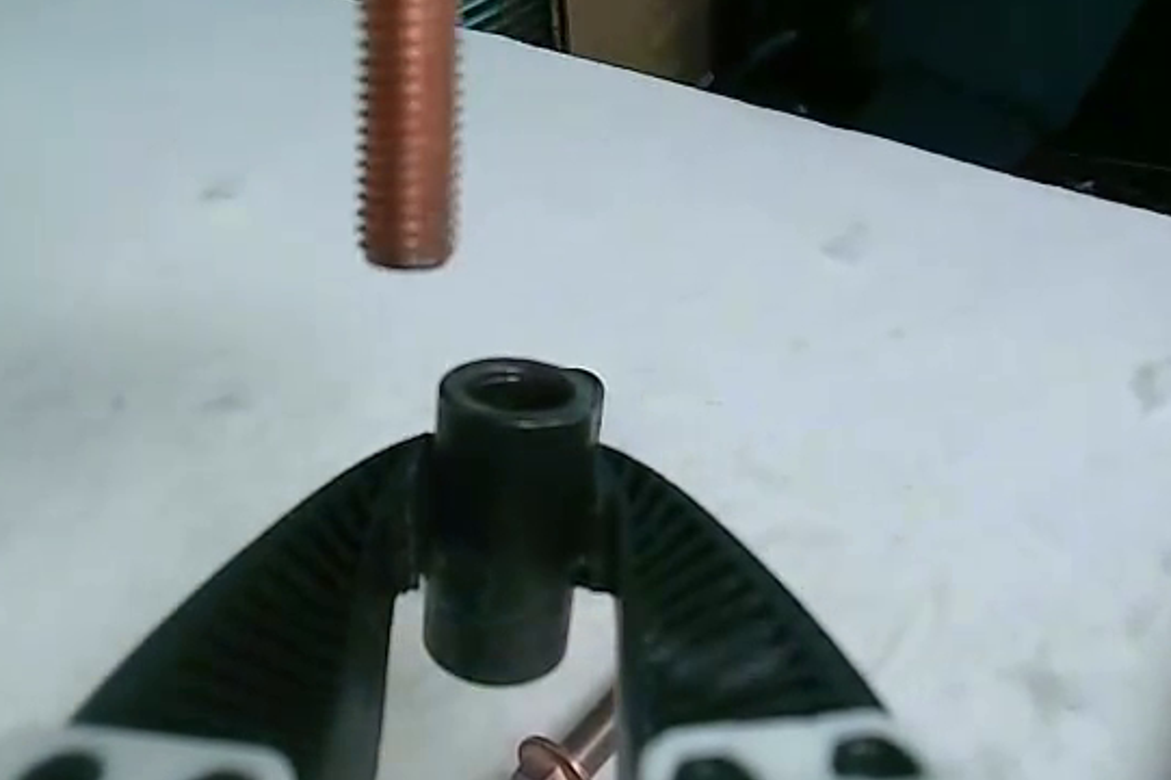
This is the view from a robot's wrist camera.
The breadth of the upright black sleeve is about 2.2 cm.
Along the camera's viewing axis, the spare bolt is 19.9 cm out.
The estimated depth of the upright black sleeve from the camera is 11.8 cm.
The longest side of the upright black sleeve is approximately 4.2 cm.
